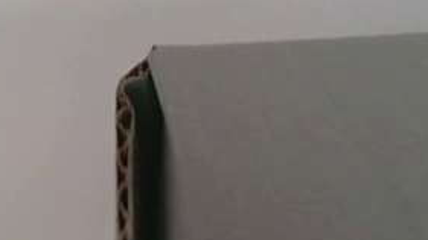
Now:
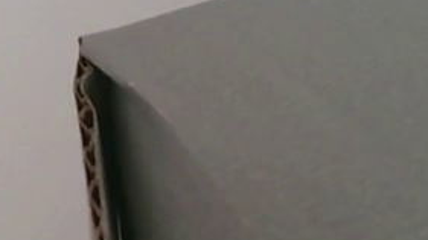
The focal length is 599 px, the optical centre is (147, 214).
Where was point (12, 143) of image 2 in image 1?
[129, 50]
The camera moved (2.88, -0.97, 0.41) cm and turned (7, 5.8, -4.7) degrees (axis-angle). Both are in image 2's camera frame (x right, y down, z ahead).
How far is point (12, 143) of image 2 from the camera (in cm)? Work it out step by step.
Same point in image 1: (129, 50)
Lens distortion: small
Corrected for the turn = (129, 50) rotated by (-7, -5.8, 4.7) degrees = (79, 122)
Disparity in x = 79 - 12 = 67 px
Pixels from centre = 79 - 147 = -68 px
Depth = (focal length · move right - pixels from centre · move ahead) / disparity = (599 · 2.88 - (-68) · 0.41) / 67 = (1725.12 - (-27.88)) / 67 = 1753 / 67 = 26.2 cm
